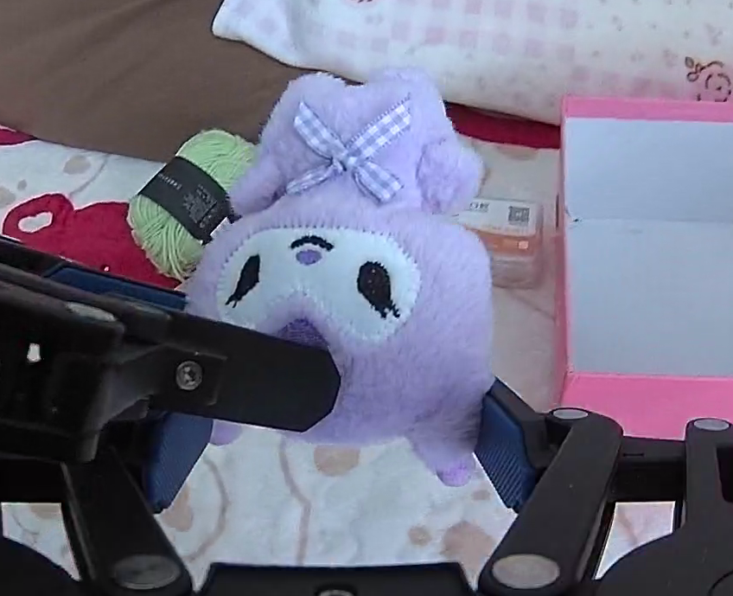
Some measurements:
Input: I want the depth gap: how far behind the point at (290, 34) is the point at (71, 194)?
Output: 7.8 centimeters.
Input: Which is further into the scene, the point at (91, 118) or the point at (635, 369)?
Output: The point at (91, 118).
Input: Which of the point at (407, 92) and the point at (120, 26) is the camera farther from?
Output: The point at (120, 26).
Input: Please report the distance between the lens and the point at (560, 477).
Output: 7.9 centimeters.
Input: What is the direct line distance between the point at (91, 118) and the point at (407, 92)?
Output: 53.2 centimeters.
